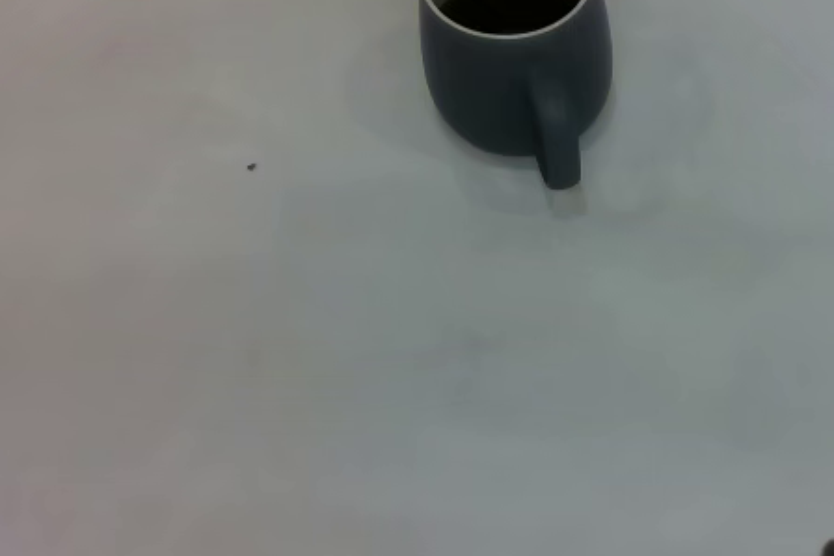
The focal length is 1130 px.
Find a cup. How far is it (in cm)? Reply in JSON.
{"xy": [511, 0], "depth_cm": 57.0}
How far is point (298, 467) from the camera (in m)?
0.499
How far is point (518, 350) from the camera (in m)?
0.526
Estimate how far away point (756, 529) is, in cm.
48.5
